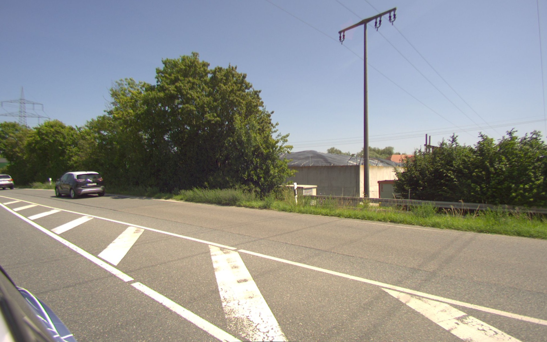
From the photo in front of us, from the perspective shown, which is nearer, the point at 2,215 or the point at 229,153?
the point at 2,215

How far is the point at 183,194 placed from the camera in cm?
1725

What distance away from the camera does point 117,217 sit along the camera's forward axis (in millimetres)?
9968

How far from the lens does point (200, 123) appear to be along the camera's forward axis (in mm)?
15886

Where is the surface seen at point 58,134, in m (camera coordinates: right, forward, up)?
(-22.90, 30.83, 3.69)

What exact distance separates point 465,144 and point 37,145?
4161 cm

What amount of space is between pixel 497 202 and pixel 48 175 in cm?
4170

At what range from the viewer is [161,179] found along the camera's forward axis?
19655mm

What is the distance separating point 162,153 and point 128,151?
419 cm

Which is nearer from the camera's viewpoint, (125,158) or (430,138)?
(125,158)

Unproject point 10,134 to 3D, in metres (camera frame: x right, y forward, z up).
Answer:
(-35.09, 38.63, 4.66)

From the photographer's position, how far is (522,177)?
43.5 feet

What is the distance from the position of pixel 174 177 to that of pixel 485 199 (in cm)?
1738

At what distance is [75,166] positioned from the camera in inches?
1165

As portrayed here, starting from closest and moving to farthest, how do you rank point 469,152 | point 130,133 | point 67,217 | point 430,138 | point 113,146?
point 67,217, point 469,152, point 130,133, point 113,146, point 430,138

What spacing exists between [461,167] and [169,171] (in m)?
17.3

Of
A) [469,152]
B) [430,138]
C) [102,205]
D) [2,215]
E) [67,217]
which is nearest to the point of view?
[67,217]

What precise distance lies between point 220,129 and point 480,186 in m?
13.7

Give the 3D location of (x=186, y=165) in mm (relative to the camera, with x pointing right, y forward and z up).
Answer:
(-5281, 18070, 274)

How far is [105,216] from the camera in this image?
10.3 meters

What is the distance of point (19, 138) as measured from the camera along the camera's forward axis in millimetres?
37242

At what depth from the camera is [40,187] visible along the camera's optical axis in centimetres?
2880

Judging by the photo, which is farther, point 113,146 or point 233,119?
point 113,146
